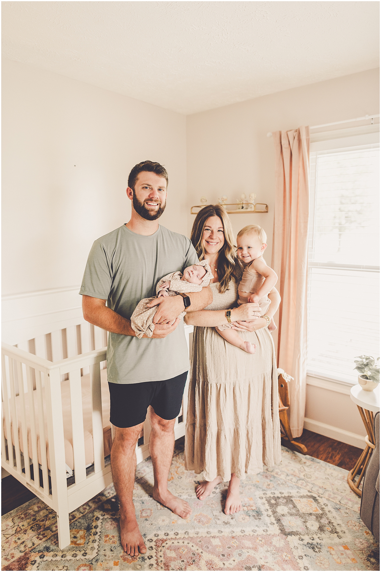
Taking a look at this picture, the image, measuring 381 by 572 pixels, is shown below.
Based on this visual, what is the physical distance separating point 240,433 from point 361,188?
68.6 inches

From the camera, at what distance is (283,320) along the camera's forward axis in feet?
8.92

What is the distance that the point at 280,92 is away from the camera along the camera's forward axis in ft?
8.89

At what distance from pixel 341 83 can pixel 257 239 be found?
1.38m

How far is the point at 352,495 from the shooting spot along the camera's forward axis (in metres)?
2.02

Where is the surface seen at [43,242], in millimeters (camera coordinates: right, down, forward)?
(-976, -289, 2414)

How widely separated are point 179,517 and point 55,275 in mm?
1664

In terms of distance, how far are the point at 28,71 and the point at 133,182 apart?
1324 mm

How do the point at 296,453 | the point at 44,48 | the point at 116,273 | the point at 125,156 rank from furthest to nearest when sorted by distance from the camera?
the point at 125,156 > the point at 296,453 > the point at 44,48 > the point at 116,273

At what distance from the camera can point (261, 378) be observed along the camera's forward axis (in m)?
1.89

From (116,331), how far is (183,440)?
1.48 meters

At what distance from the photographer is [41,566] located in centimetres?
156

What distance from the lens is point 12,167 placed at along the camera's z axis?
221 centimetres

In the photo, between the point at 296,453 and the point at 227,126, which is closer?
the point at 296,453

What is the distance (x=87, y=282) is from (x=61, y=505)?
101cm

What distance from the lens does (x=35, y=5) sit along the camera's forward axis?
5.25ft

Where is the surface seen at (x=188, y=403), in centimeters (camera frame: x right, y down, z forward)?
(-1, 62, 194)

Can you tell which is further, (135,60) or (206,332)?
(135,60)

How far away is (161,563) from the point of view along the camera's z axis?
1.57 meters

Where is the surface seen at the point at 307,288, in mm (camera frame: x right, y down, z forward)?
(860, 17, 2670)

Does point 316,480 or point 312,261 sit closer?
point 316,480

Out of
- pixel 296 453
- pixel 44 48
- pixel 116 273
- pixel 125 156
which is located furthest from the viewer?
pixel 125 156

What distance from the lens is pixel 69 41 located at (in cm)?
193
